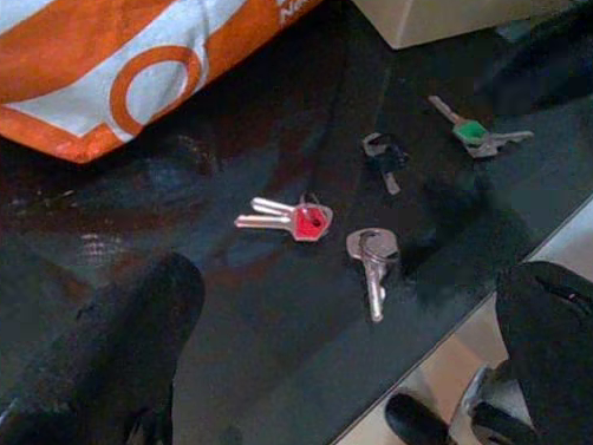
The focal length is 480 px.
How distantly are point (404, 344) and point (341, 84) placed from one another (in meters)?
0.181

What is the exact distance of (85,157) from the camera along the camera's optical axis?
0.884 feet

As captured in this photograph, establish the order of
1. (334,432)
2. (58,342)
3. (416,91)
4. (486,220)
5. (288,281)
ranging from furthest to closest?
(416,91), (486,220), (288,281), (334,432), (58,342)

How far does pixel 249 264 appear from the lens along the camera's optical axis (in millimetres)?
256

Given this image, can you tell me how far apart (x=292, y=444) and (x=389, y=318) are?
79mm

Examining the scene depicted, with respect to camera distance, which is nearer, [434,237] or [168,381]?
[168,381]

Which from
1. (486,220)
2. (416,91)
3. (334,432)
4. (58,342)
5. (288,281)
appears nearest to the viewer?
(58,342)

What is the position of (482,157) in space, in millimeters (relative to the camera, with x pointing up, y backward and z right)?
(41, -306, 120)

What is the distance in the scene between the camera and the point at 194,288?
0.321 feet

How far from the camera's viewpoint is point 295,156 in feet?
0.968

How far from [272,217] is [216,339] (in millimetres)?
73

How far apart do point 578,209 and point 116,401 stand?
30.5 centimetres

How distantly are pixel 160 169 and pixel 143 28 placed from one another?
78mm

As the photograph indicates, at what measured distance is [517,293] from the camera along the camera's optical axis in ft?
0.298

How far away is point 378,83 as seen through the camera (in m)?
0.333

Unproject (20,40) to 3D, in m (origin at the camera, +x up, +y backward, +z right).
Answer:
(0.079, -0.214, -0.120)

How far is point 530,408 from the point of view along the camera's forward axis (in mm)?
80

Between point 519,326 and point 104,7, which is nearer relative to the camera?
point 519,326

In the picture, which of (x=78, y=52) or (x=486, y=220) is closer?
(x=78, y=52)

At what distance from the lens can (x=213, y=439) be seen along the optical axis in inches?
8.38

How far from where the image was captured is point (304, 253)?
10.29 inches

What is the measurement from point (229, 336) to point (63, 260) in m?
0.097

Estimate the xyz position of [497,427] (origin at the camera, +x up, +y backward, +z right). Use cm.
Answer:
(-19.0, -42.5, 18.6)
